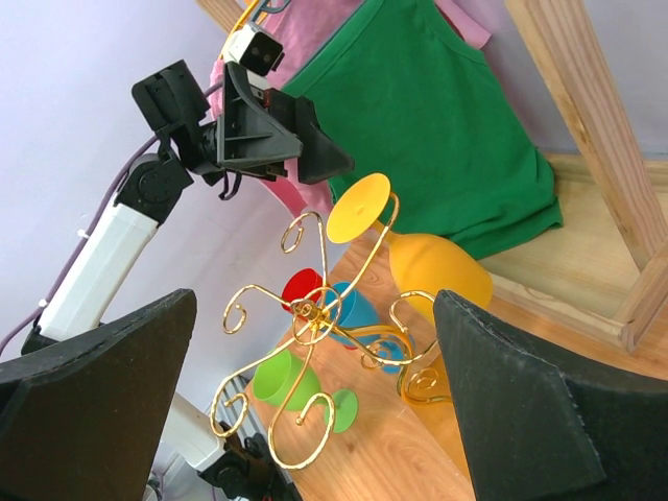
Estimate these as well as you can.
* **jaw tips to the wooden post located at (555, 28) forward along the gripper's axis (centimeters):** 23
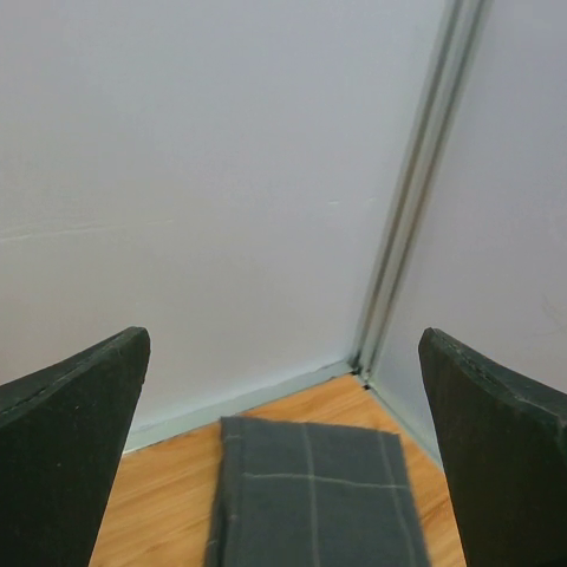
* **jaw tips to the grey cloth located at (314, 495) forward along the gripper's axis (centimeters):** 4
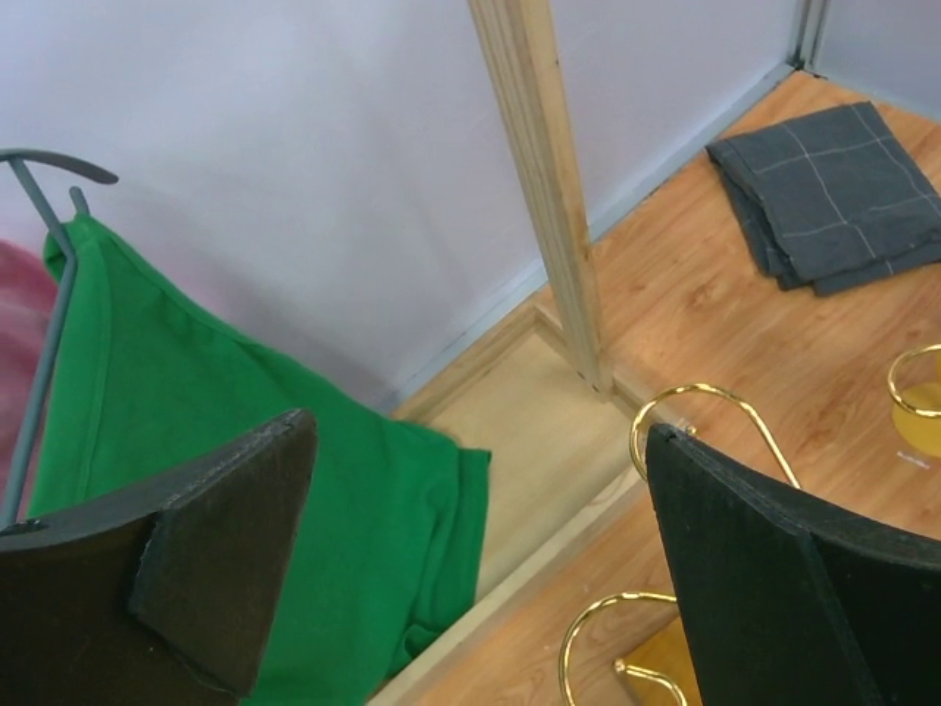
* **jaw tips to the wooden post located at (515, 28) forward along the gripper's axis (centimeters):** 21
